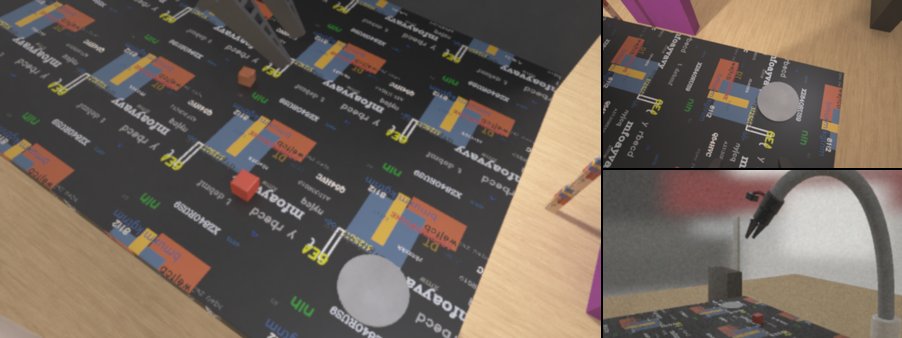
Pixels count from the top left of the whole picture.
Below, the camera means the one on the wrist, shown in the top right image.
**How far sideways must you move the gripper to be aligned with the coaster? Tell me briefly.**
Probably 6.4 cm to the right.

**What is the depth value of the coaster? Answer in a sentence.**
Its depth is about 43.8 cm.

